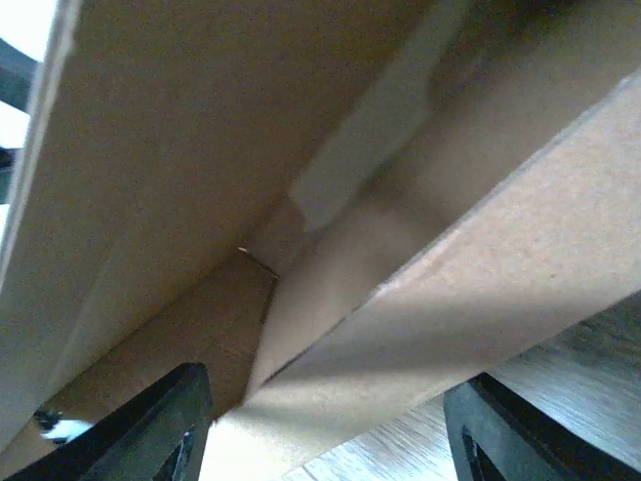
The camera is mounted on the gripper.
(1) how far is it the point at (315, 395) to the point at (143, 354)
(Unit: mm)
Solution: 71 mm
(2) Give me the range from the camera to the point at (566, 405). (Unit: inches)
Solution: 4.5 in
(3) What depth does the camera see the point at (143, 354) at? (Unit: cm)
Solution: 13.2 cm
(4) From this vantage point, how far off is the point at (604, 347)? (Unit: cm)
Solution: 10.9 cm
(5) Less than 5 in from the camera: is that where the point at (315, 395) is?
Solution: yes
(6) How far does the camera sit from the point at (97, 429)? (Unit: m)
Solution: 0.063 m
